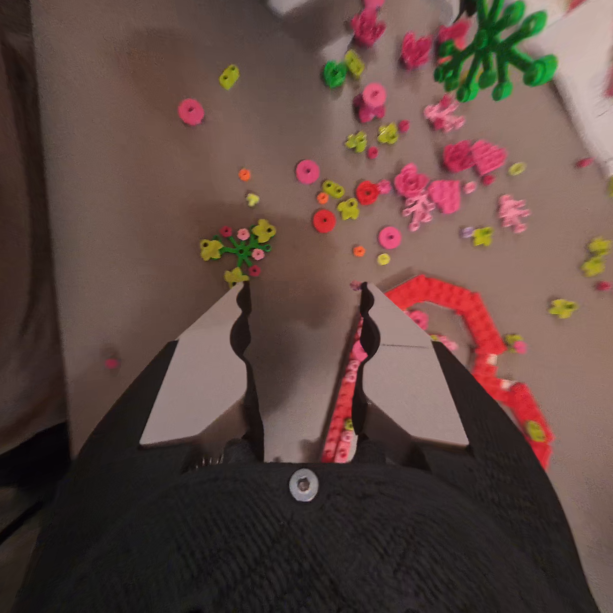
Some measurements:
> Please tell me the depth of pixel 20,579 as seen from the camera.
Depth: 821 millimetres.
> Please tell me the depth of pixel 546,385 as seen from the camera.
Depth: 202 millimetres.
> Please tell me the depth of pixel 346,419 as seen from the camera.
Depth: 180 millimetres.
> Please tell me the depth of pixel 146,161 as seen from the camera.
Depth: 170 millimetres.
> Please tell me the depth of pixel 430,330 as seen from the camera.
Depth: 193 millimetres.
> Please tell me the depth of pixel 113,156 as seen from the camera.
Depth: 168 millimetres.
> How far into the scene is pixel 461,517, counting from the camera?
Looks like 46 millimetres.
